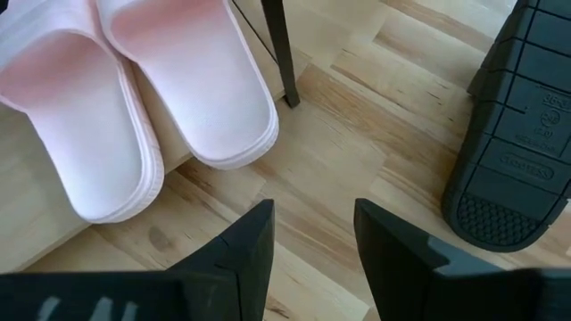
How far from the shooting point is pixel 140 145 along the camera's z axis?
0.728ft

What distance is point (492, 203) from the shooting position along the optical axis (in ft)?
0.751

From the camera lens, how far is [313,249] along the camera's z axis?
273mm

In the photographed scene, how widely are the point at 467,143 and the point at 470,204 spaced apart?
0.051 metres

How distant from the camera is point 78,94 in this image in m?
0.240

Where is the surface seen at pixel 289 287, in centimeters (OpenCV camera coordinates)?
(-0.2, 11.8, 27.0)

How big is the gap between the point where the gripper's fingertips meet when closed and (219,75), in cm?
16.1

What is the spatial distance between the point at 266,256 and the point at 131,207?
172 mm

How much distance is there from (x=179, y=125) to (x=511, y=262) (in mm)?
311

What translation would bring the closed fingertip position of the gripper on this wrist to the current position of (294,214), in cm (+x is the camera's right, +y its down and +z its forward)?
(-0.7, 3.3, 17.1)

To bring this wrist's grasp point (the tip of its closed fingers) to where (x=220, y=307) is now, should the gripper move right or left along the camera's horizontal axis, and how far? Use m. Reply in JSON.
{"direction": "left", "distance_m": 0.022}

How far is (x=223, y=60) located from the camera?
8.97 inches

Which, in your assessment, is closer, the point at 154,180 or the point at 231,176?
the point at 154,180

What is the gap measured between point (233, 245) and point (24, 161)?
307 millimetres

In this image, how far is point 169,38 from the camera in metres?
0.233

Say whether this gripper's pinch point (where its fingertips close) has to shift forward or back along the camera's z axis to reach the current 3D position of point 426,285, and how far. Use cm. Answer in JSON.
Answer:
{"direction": "back", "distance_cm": 4.9}

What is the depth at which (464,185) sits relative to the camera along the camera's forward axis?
233 millimetres

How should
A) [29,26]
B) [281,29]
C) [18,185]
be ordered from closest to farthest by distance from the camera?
[281,29] → [29,26] → [18,185]

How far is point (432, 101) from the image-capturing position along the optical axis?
11.20 inches

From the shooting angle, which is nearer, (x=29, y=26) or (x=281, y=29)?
(x=281, y=29)

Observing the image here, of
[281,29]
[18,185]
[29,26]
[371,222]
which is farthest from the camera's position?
[18,185]

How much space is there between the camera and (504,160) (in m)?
0.222

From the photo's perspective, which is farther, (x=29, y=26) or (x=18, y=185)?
(x=18, y=185)

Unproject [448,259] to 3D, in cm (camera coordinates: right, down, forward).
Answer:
(3.4, 2.1, 6.2)

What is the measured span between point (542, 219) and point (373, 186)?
131mm

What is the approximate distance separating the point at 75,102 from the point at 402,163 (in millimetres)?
295

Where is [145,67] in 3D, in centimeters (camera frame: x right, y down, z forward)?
(-11.9, -7.7, 23.4)
